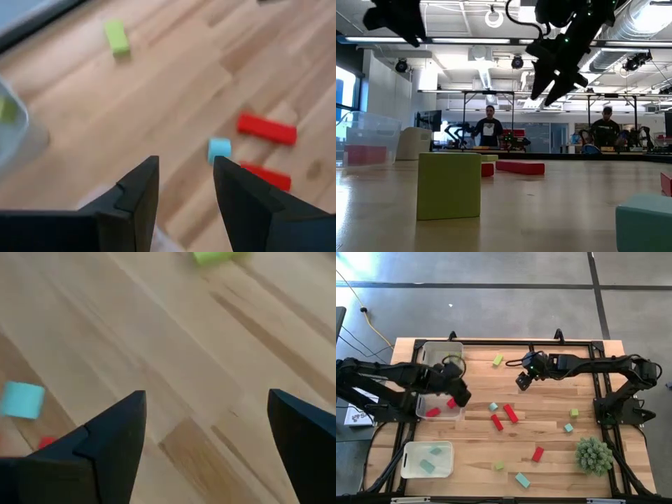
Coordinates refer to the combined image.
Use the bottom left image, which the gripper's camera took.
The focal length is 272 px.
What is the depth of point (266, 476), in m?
0.224
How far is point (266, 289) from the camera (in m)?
0.273
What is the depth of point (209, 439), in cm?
23.5
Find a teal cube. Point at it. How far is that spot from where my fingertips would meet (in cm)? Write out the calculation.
Where the fingertips would meet: at (210, 400), depth ≈ 10.9 cm
Teal cube: at (22, 401), depth ≈ 24.3 cm
Ahead = object depth − fingertip depth = 24.3 − 10.9 = 13.4 cm
Right of the fingertips ≈ -15.7 cm
Down from the fingertips ≈ 2.4 cm
Straight-line distance = √(ahead² + right² + down²) = √(13.4² + (-15.7)² + 2.4²) = 20.8 cm
